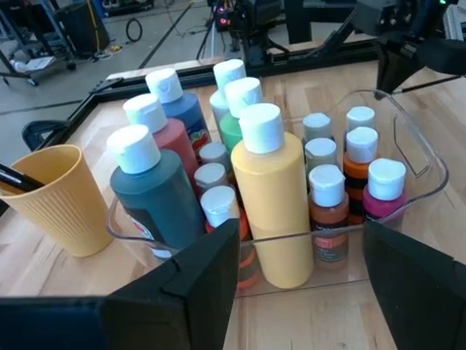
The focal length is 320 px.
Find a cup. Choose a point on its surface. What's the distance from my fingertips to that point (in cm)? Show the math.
Where the fingertips would meet: at (302, 232), depth ≈ 11.0 cm
Cup: at (64, 207), depth ≈ 30.3 cm
Forward = object depth − fingertip depth = 30.3 − 11.0 = 19.3 cm
Right of the fingertips ≈ -21.3 cm
Down from the fingertips ≈ 1.0 cm
Straight-line distance = √(forward² + right² + down²) = √(19.3² + (-21.3)² + 1.0²) = 28.8 cm
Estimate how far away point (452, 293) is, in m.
0.06
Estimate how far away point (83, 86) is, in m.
3.20
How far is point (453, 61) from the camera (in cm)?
33.3
